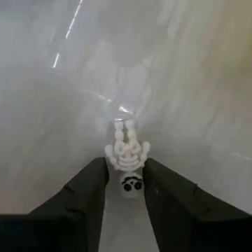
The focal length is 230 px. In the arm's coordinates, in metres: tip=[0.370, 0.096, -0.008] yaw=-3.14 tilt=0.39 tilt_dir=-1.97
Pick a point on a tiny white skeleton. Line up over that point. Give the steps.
Tiny white skeleton: at (127, 152)
Where the gripper would land: (123, 167)
Gap right in the image: about -0.002 m
Gap up in the image: about 0.009 m
Image right, in the arm's axes = (cos(yaw), sin(yaw)) = (cos(-3.14), sin(-3.14)) = (-1.000, -0.002)
Image up, in the arm's axes = (-sin(yaw), cos(yaw)) = (0.002, -1.000)
Move = gap right * image right + gap up * image up = -0.002 * (-1.000, -0.002) + 0.009 * (0.002, -1.000) = (0.002, -0.009) m
Target = tip + move = (0.370, 0.096) + (0.002, -0.009) = (0.372, 0.087) m
Distance to move = sqrt(0.002^2 + (-0.009)^2) = 0.009 m
Lined up already (within 0.02 m)? 0.009 < 0.02, so yes
